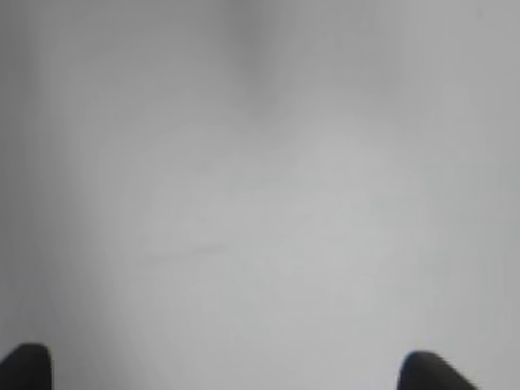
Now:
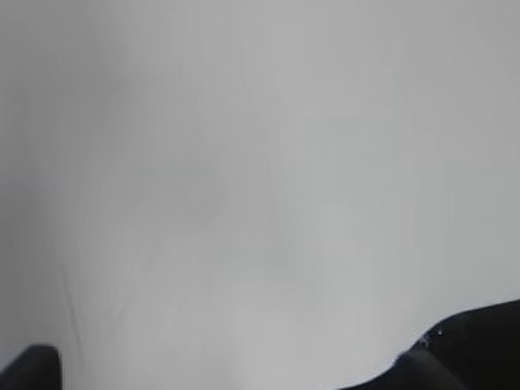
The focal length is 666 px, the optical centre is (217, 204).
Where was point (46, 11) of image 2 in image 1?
[25, 158]
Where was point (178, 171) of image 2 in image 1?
[231, 379]
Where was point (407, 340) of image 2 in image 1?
out of view
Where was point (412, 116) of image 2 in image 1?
out of view
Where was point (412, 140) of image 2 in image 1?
out of view
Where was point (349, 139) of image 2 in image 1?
[479, 338]
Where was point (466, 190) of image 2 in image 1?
out of view
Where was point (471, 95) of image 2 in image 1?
out of view
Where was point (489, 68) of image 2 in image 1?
out of view
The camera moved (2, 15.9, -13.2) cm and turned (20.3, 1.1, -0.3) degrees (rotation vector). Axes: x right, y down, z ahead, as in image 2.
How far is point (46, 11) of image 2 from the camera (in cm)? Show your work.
Same point in image 1: (25, 158)
Lens distortion: small
With the camera's turn undone = (25, 158) rotated by (-20.3, -1.1, 0.3) degrees = (3, 399)
Disparity in y = 399 − 11 = 388 px
Pixels from centre = 399 − 204 = 195 px
Depth = (focal length × move down − pixels from centre × move ahead) ÷ disparity = (666 × 15.9 − 195 × (-13.2)) ÷ 388 = (10589.4 − (-2574)) ÷ 388 = 13163.4 ÷ 388 = 33.9 cm
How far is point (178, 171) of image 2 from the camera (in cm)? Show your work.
Same point in image 1: (231, 379)
Lens distortion: small
With the camera's turn undone = (231, 379) rotated by (-20.3, -1.1, 0.3) degrees = (218, 671)
Disparity in y = 671 − 171 = 500 px
Pixels from centre = 671 − 204 = 467 px
Depth = (focal length × move down − pixels from centre × move ahead) ÷ disparity = (666 × 15.9 − 467 × (-13.2)) ÷ 500 = (10589.4 − (-6164.4)) ÷ 500 = 16753.8 ÷ 500 = 33.5 cm
